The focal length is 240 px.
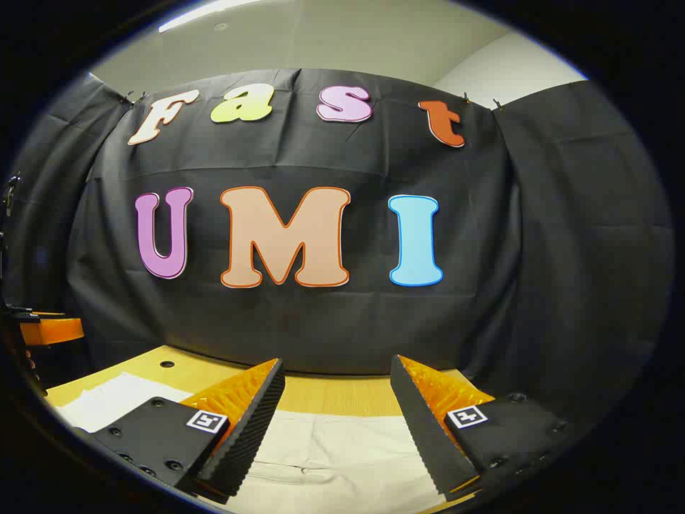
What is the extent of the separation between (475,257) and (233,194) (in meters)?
0.743

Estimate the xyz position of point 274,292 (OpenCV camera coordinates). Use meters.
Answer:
(-0.181, 0.106, 0.584)

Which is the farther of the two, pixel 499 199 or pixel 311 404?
pixel 499 199

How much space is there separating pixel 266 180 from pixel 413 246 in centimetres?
45.8

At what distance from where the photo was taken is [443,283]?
0.633 meters

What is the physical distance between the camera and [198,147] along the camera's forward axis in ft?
1.751

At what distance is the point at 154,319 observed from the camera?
54.4cm

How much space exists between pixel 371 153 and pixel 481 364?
89.9 centimetres

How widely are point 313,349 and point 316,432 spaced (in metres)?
0.288

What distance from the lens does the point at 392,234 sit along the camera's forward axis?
0.621m

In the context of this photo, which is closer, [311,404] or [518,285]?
[311,404]

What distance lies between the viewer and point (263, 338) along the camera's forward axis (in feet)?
1.931

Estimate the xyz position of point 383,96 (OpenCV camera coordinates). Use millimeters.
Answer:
(155, -661, 622)

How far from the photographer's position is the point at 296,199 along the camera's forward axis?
57.5cm

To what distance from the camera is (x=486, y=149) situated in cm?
66.5

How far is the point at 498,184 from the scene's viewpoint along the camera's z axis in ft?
2.117

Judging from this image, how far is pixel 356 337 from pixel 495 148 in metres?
0.949

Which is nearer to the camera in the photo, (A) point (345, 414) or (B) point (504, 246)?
(A) point (345, 414)

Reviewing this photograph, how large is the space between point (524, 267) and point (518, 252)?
0.063m

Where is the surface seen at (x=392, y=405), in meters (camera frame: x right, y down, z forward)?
(0.133, 0.431, 0.461)

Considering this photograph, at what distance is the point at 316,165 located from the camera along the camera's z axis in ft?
1.911
